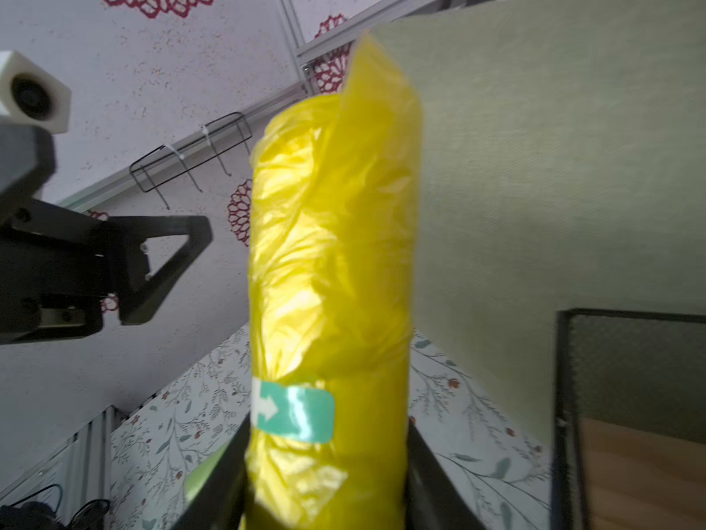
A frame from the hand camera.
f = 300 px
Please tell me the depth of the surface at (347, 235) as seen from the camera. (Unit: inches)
2.9 inches.
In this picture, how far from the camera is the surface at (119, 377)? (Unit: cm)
I'd estimate 61.4 centimeters.
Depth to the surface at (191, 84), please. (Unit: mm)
561 millimeters or so.
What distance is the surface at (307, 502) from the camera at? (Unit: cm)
I'd estimate 6.6 centimeters.
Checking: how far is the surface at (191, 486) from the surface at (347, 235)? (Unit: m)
Somewhere around 0.482 meters.
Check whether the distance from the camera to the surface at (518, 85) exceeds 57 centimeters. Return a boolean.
false
